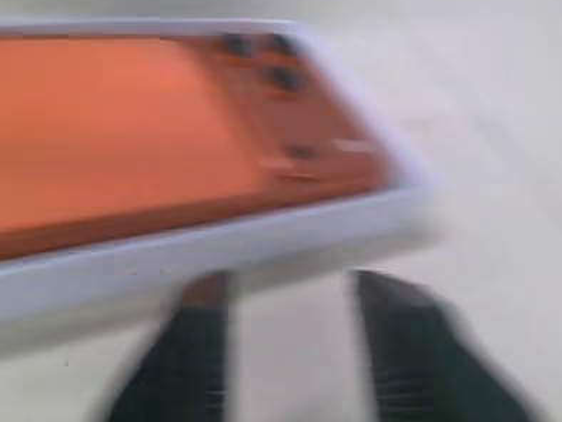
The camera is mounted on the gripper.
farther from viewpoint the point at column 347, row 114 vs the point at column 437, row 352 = point at column 347, row 114
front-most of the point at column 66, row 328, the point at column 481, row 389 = point at column 481, row 389
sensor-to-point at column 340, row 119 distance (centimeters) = 19.9
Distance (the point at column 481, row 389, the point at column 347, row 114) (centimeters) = 14.4
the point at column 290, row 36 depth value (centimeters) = 23.2
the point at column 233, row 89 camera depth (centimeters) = 19.1
